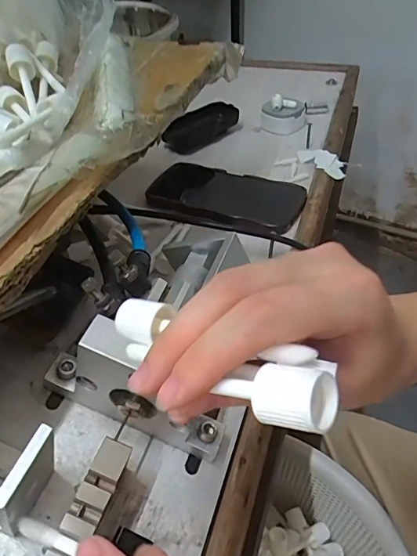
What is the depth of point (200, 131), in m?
0.589
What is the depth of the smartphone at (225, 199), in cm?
49.1
